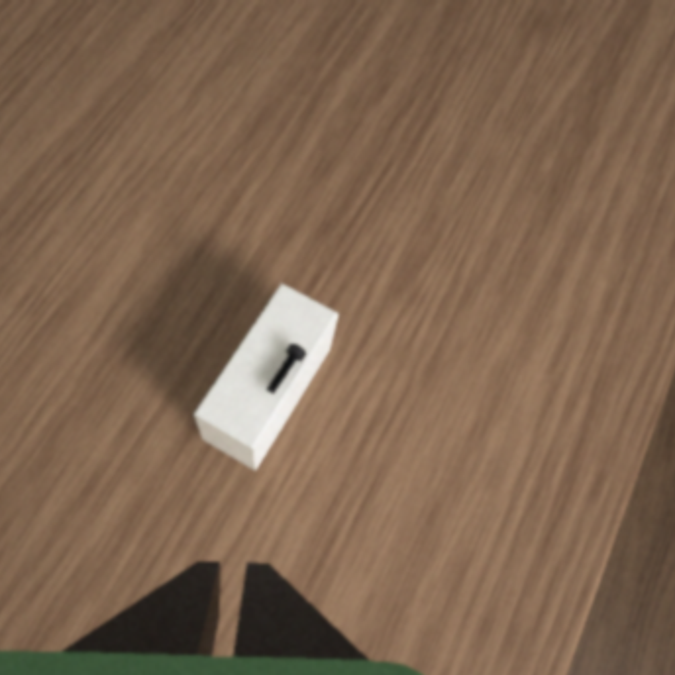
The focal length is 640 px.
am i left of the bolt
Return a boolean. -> true
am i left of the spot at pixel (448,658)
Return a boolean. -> true
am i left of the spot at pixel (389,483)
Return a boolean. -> true
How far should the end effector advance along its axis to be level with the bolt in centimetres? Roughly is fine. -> About 11 cm.
